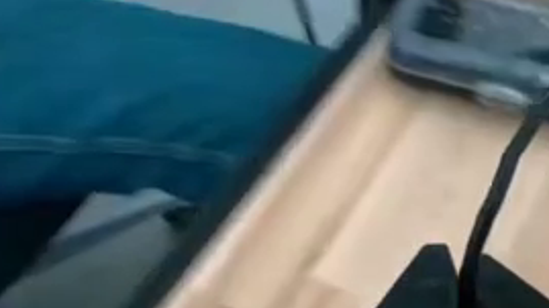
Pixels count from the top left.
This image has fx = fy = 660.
| the point at (429,139) depth estimate | 38.9 cm |
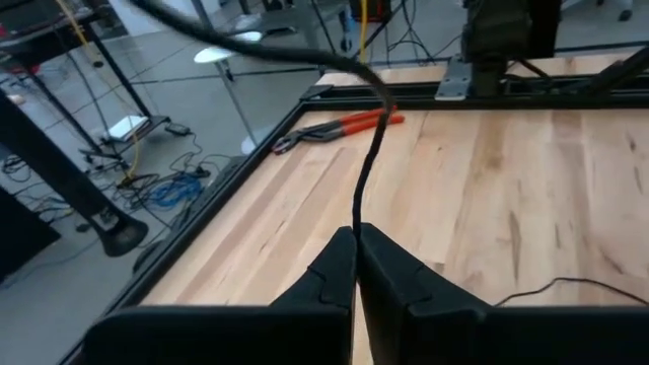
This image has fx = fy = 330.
| the point at (227,268) depth estimate | 45.6 cm |
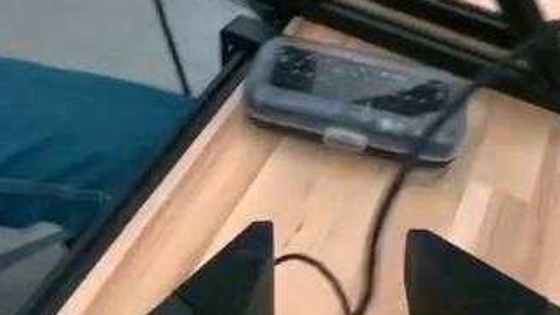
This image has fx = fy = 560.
| the grey case at pixel (356,113) depth estimate | 38.4 cm |
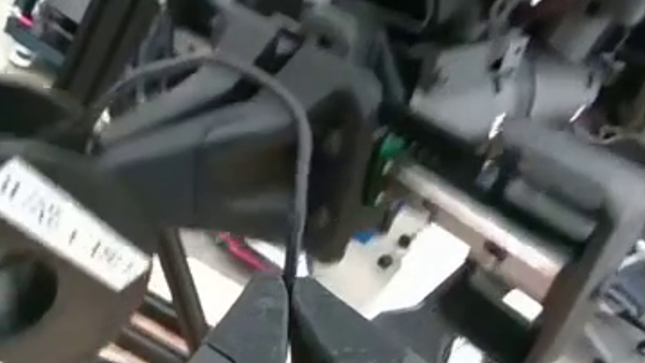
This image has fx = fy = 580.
| the point at (22,160) depth estimate | 10.1 cm |
